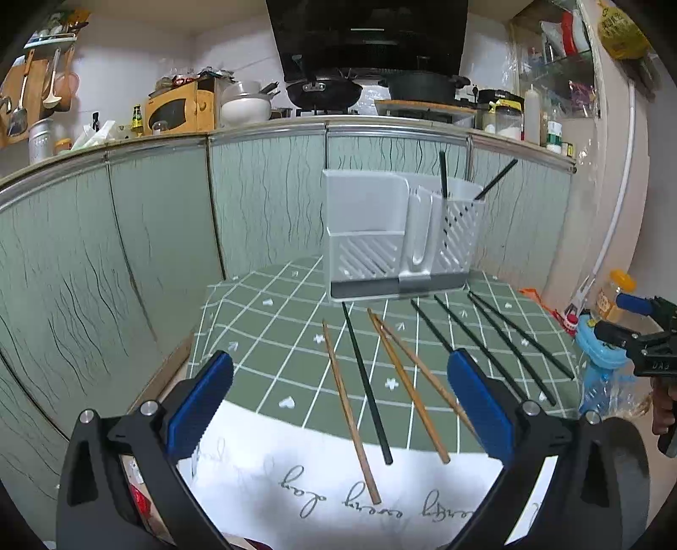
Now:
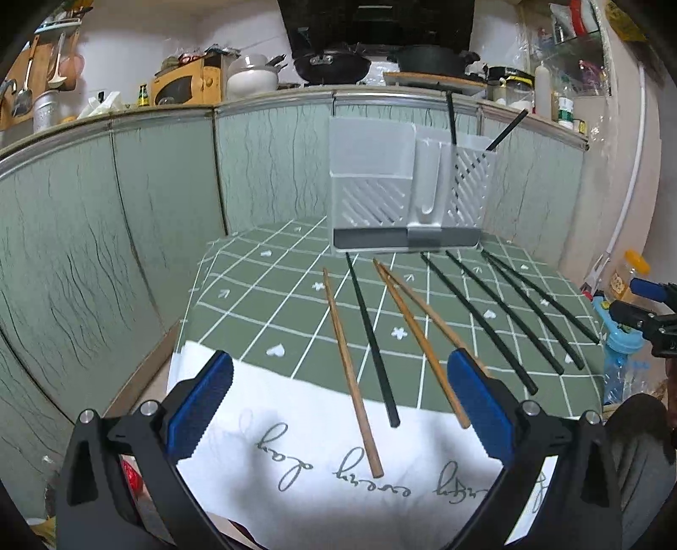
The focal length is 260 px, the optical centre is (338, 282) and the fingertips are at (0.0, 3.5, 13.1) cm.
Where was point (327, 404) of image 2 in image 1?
[334, 448]
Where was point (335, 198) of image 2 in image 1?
[332, 255]
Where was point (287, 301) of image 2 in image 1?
[292, 355]
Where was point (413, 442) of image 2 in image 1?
[403, 476]
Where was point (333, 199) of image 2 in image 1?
[330, 255]
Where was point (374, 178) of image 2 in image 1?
[369, 235]
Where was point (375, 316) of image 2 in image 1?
[371, 368]
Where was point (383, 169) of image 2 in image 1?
[376, 226]
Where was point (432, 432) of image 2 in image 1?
[418, 467]
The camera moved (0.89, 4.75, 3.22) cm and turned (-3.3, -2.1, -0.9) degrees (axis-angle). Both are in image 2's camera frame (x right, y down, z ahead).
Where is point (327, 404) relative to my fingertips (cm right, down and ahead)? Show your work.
In image 1: (334, 448)
Lens distortion: too large to triangulate
Estimated depth ≈ 17.0 cm
Right of the camera ≈ -0.8 cm
Down from the camera ≈ 8.7 cm
Offset = (right, down, depth) - fingertips = (-0.8, 8.7, 17.0) - (0.0, 3.5, 13.1) = (-0.8, 5.2, 3.9) cm
Between the fingers? no
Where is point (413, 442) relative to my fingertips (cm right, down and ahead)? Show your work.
In image 1: (403, 476)
Lens distortion: too large to triangulate
Estimated depth ≈ 14.3 cm
Right of the camera ≈ 4.9 cm
Down from the camera ≈ 10.6 cm
Offset = (right, down, depth) - fingertips = (4.9, 10.6, 14.3) - (0.0, 3.5, 13.1) = (4.9, 7.1, 1.2) cm
Between the fingers? no
